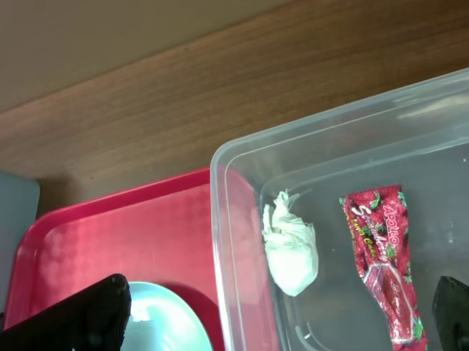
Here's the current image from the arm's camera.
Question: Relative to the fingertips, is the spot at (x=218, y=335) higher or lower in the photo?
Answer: lower

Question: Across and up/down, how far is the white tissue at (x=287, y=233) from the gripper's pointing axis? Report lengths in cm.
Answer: 0.4 to the right, then 8.9 down

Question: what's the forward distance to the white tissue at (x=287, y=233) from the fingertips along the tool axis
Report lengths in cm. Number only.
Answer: 15.7

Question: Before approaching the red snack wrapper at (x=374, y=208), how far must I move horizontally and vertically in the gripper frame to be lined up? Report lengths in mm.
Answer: 82 to the right, then 73 down

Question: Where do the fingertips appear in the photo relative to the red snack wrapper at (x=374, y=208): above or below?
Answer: below

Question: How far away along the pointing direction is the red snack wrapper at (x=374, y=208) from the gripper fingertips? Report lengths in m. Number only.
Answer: 0.173

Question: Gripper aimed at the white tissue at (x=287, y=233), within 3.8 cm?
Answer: no

